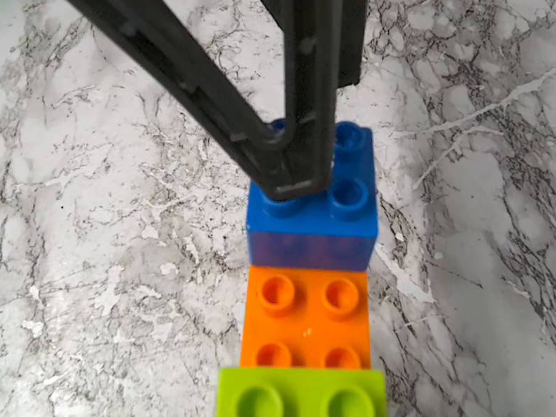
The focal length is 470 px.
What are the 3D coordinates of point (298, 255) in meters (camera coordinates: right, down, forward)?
(0.005, 0.010, 0.115)

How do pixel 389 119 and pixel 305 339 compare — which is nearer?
pixel 305 339

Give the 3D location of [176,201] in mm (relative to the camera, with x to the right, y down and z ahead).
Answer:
(-62, -5, 292)

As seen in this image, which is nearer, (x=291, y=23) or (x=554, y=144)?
(x=291, y=23)

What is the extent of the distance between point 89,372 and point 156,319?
39 mm

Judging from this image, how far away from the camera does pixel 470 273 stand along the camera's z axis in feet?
0.868

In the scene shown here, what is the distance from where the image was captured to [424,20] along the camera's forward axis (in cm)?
38.2

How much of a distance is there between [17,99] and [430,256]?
29.6cm

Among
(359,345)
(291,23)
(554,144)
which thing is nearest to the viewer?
(291,23)

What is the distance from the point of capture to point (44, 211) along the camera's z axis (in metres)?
0.289

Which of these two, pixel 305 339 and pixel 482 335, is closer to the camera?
pixel 305 339

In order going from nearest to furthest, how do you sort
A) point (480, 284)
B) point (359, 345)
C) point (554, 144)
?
point (359, 345) < point (480, 284) < point (554, 144)

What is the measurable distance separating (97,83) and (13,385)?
7.80 inches

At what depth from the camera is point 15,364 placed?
0.242 metres

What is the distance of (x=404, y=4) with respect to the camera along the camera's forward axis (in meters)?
0.393

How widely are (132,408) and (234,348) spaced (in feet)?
0.178

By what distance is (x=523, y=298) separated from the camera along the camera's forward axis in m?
0.256

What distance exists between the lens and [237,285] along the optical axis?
263 mm

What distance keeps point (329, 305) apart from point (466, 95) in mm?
275

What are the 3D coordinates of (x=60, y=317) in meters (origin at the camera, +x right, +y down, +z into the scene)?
(-0.114, 0.053, 0.254)

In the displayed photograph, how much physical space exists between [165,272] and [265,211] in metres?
0.169

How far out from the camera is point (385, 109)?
0.331m

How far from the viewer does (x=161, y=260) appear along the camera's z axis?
0.271 m
